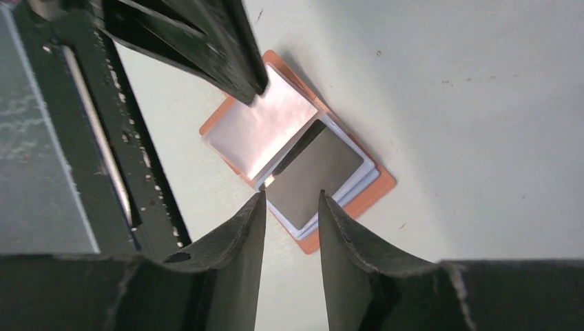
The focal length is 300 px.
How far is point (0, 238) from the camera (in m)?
0.423
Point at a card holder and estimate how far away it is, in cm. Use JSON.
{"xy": [357, 198], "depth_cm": 25.4}
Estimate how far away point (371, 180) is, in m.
0.247
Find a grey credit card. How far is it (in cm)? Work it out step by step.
Location: (321, 162)
Endpoints: (277, 208), (341, 139)
Size in pixels = sqrt((341 - 277)**2 + (208 - 139)**2) = 94 px
Real size ~ 8.3 cm
Depth = focal length * real size / size in pixels = 300 * 8.3 / 94 = 26.5 cm
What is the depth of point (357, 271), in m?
0.061
